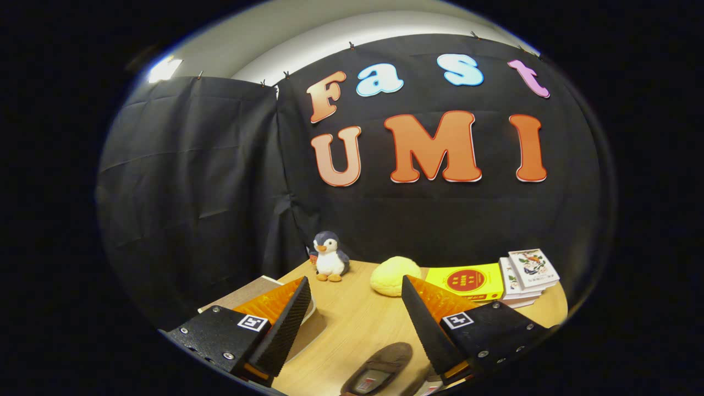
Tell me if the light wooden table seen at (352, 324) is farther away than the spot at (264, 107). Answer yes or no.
no
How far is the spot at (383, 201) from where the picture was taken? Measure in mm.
832 mm
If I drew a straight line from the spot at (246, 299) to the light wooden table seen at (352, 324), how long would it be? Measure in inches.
12.4 in
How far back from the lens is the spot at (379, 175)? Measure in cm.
81.2 cm
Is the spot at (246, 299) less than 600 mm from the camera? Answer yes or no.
yes
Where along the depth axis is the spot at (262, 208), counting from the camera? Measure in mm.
1005 mm
